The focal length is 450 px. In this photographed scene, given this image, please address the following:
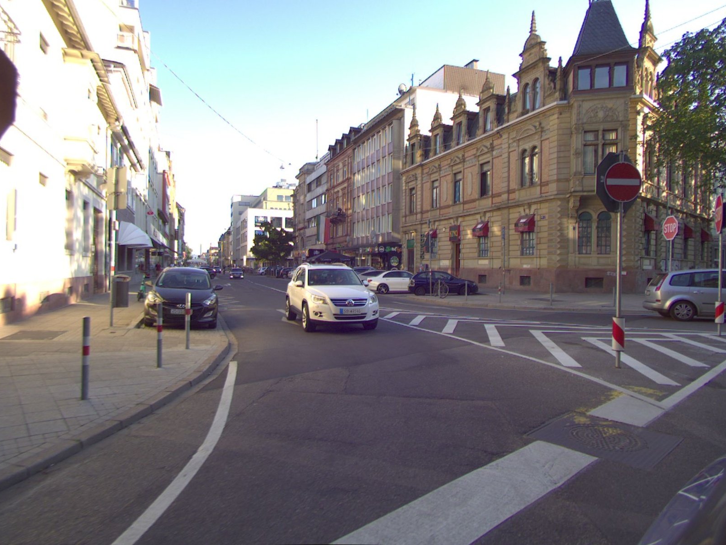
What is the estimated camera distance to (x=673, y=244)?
97.2 ft

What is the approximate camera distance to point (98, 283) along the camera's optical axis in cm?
2032

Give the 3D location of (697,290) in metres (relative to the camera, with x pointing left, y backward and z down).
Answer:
(-10.06, -14.36, 0.53)

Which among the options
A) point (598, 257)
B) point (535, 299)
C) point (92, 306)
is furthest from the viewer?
point (598, 257)

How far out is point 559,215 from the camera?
83.0ft

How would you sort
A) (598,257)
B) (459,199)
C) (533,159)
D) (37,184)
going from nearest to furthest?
(37,184), (598,257), (533,159), (459,199)

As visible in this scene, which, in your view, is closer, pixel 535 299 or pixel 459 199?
pixel 535 299

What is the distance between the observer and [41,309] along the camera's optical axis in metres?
11.5

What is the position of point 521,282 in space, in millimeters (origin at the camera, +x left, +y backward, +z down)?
(-9501, -27874, 600)

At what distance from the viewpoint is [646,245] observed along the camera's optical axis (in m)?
25.7

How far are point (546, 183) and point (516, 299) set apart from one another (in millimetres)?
9388

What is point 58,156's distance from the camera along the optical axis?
41.7 ft

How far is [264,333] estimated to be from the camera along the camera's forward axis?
10146mm

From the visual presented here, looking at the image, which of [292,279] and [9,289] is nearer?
[9,289]

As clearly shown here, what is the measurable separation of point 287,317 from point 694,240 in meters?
32.1

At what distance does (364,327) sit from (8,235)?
849 centimetres

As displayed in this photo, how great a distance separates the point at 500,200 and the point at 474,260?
4621mm

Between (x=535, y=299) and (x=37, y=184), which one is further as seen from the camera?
(x=535, y=299)

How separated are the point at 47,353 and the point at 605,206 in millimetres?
25791

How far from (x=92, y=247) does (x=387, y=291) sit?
1682 cm

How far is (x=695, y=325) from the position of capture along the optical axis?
40.7 ft

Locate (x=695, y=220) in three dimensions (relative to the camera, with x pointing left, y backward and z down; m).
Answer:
(-22.93, -32.90, -3.46)

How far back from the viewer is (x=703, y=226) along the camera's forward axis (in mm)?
33760
